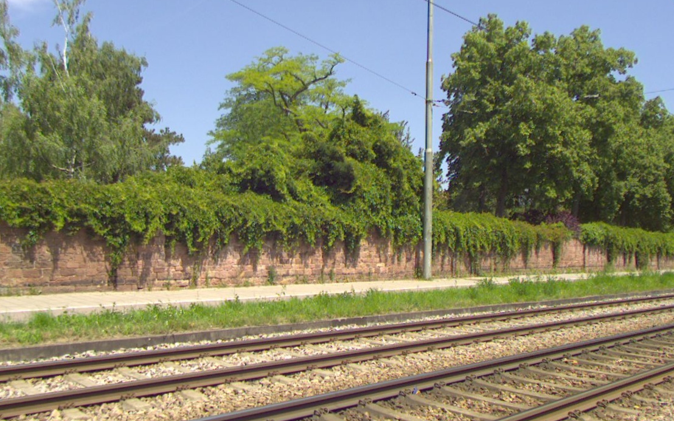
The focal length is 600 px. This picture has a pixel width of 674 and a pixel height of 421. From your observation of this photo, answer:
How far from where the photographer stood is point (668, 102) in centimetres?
5663

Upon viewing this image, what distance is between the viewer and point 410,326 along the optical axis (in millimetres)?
11604

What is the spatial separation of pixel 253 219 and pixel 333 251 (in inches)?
159

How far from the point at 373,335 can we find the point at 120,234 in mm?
7020

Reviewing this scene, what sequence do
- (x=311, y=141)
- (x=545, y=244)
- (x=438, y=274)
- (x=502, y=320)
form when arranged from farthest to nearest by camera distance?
(x=545, y=244) → (x=438, y=274) → (x=311, y=141) → (x=502, y=320)

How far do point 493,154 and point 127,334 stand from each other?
35.5 meters

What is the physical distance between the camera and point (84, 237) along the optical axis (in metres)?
13.8

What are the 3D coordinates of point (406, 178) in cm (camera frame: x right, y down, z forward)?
(250, -110, 2290)

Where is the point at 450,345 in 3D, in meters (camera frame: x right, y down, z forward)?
(1.81, 2.11, 9.89)

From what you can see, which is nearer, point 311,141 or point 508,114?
point 311,141

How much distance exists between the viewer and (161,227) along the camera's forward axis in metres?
15.0

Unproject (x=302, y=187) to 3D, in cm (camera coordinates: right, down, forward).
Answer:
(-116, -71, 1964)

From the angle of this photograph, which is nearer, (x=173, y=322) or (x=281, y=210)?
(x=173, y=322)

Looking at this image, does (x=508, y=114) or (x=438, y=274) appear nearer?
(x=438, y=274)

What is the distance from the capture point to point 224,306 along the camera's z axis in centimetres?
1090

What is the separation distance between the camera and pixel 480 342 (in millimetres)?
10237

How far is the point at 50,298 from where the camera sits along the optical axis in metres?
12.3

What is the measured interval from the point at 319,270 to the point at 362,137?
5.20 meters

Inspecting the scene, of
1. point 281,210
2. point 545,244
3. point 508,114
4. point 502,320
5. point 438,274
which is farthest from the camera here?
point 508,114

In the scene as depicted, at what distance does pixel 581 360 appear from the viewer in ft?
29.7

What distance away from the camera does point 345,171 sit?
67.9 feet

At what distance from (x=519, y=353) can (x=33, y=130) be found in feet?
82.2

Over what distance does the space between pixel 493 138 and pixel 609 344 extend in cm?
2976
